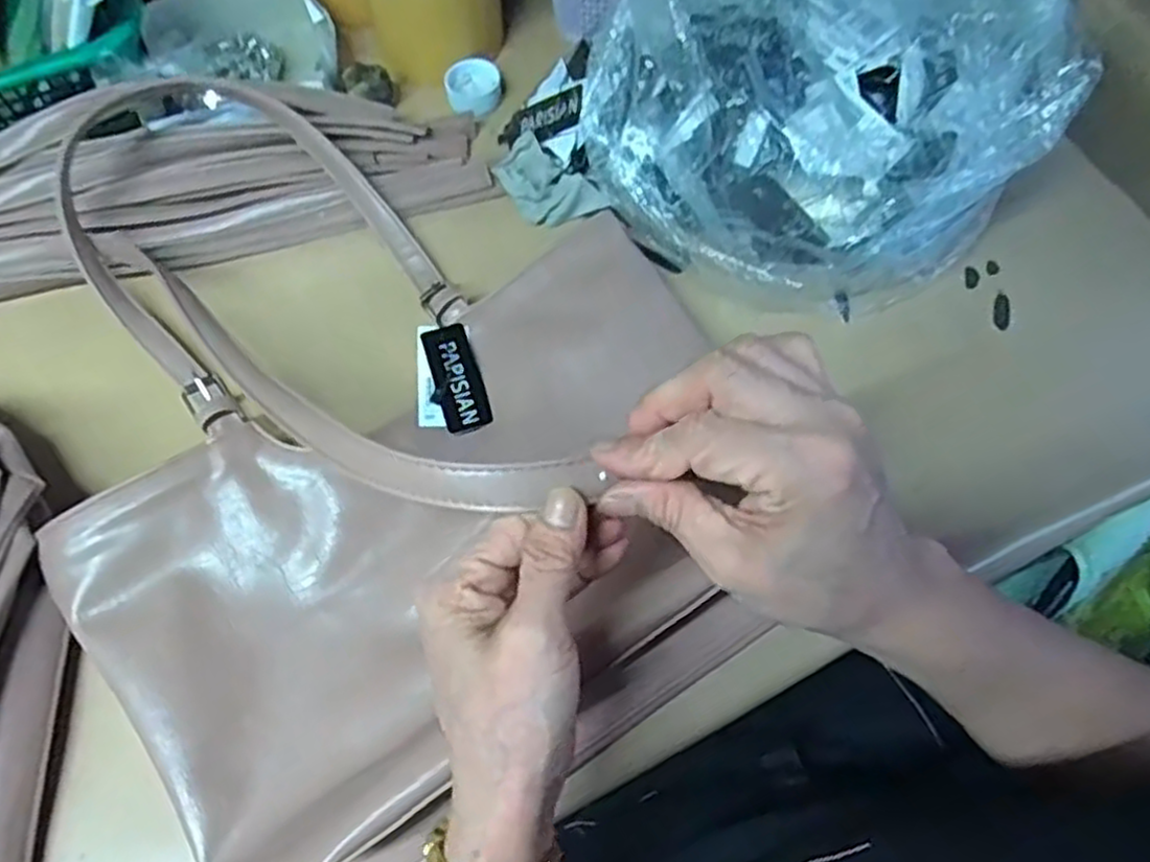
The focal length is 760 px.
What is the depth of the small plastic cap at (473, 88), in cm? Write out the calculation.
Opposite edges: (474, 57), (474, 119)
Actual span ≈ 4.7 cm
Span in pixels = 119 − 57 = 62 px
Distance = focal length × actual span ÷ span in pixels = 760 × 4.7 ÷ 62 = 57.6 cm
